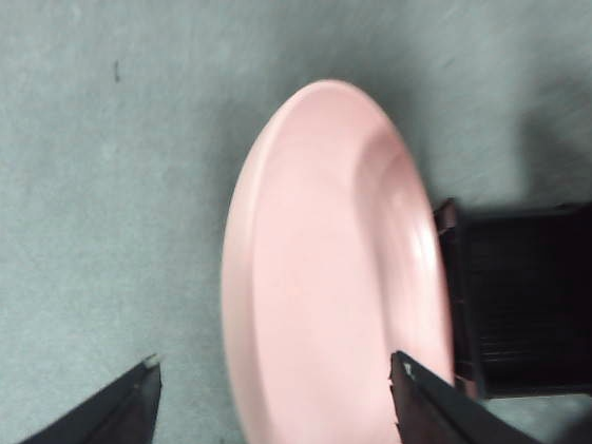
find the forward offset of the pink plate at (331, 285) from the fingertips along the tool axis
(Unit: millimetres)
122 mm
What direction, left or right, puts the gripper in line with the pink plate at (331, 285)?
right
